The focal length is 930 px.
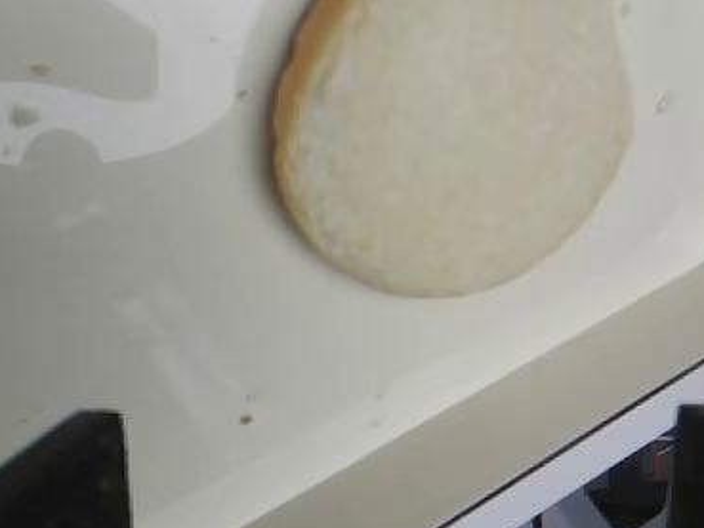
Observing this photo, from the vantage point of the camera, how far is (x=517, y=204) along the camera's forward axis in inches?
8.86

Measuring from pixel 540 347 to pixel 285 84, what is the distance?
0.12 m

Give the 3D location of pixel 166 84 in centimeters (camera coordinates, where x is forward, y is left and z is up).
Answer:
(16.6, 3.2, 3.2)

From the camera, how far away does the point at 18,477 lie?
9.9 centimetres

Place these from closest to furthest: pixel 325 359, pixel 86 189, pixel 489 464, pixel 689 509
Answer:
pixel 689 509 < pixel 86 189 < pixel 325 359 < pixel 489 464

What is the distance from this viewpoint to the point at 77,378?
7.24 inches

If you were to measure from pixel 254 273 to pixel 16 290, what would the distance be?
0.154ft

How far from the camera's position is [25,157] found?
15.9cm

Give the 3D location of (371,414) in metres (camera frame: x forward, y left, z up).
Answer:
(0.234, -0.005, -0.038)

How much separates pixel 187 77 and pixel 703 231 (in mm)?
178

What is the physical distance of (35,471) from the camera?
100mm

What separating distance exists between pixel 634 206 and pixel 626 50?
0.05m

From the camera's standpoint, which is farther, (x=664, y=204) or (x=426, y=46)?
(x=664, y=204)

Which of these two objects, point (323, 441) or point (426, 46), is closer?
point (426, 46)

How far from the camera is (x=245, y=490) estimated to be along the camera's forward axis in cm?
22.2

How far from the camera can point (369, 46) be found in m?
0.18

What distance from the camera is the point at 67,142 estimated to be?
0.530 ft

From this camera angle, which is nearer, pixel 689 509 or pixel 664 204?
pixel 689 509

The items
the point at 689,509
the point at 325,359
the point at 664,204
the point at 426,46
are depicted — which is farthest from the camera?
the point at 664,204

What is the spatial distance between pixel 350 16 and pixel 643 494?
0.42m

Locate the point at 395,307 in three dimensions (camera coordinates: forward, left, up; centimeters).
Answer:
(22.2, -1.0, -1.0)

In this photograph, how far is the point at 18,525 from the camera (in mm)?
90
